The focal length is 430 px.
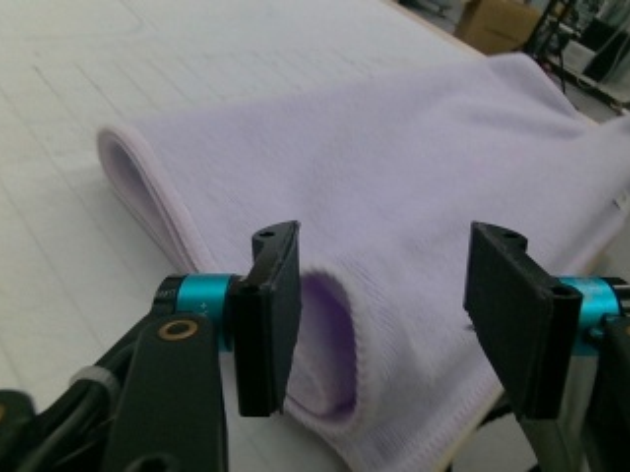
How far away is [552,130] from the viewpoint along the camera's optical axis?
1.027 ft

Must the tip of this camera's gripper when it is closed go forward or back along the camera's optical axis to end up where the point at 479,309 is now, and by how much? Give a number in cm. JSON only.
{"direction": "back", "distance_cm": 2.0}

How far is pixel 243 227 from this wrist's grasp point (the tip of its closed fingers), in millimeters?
69

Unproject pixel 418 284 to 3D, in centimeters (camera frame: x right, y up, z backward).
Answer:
(3.8, -1.8, -15.6)

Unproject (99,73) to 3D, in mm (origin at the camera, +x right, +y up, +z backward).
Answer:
(-117, 88, -239)

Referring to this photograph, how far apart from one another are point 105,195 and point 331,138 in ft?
0.346

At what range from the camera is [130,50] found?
0.876 feet

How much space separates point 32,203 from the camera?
165 mm

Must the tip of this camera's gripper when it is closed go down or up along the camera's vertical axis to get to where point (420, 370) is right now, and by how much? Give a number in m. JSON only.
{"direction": "down", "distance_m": 0.030}

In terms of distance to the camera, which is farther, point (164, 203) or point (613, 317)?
point (164, 203)

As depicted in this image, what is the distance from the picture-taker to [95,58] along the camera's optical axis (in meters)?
0.249

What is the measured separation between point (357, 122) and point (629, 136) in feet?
0.689

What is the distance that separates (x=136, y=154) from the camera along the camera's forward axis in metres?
0.158

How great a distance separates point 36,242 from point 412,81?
22.9cm

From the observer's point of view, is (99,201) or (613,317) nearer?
(613,317)

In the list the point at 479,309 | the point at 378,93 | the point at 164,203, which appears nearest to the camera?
the point at 479,309

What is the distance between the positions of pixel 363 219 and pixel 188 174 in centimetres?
7.6

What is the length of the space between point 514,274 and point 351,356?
49mm

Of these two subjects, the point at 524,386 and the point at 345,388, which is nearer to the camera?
the point at 524,386

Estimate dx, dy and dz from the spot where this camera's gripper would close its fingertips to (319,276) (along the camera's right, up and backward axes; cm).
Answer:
(-1.6, -0.3, 0.1)

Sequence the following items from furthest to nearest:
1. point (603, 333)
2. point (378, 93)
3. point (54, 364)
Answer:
1. point (378, 93)
2. point (54, 364)
3. point (603, 333)

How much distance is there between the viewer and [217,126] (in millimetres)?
190

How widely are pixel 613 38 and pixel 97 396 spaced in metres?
3.562

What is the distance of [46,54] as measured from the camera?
23.9 centimetres

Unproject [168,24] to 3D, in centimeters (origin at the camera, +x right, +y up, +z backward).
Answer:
(-10.3, 14.9, -30.7)

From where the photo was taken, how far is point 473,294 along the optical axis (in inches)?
3.81

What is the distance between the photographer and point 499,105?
0.308 metres
